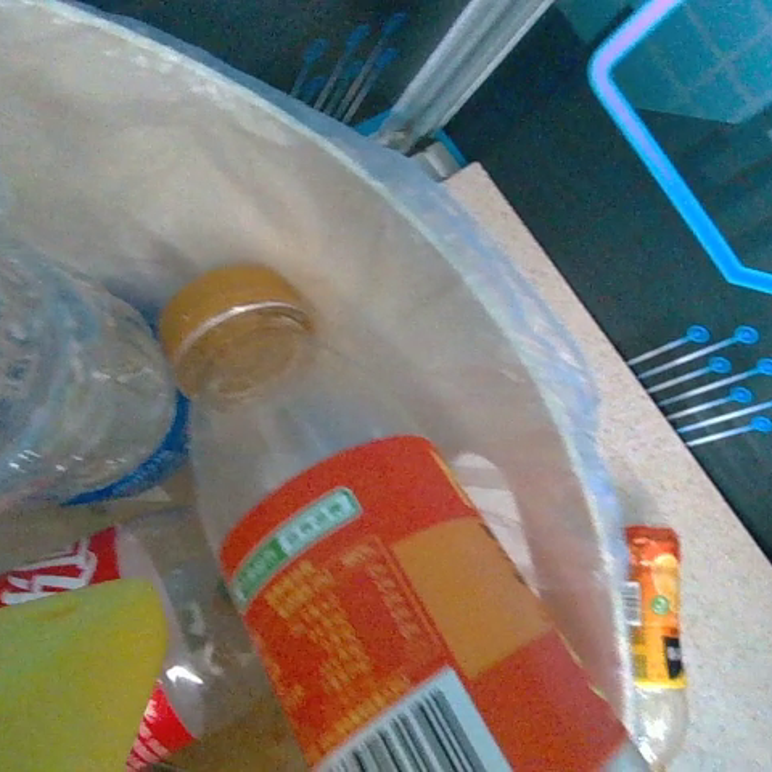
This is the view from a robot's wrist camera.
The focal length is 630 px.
> Someone who gets it right says the orange cap at pixel (237, 330) is on which side of the gripper in the camera view, right or left?
left
> If a vertical line is drawn on the image halfway between the orange cap at pixel (237, 330) and the orange-red labelled bottle at pixel (407, 620), is the orange-red labelled bottle at pixel (407, 620) to its right or left?
right
> Would it be a mistake to say the orange-red labelled bottle at pixel (407, 620) is farther from the camera than the orange cap at pixel (237, 330)?
yes
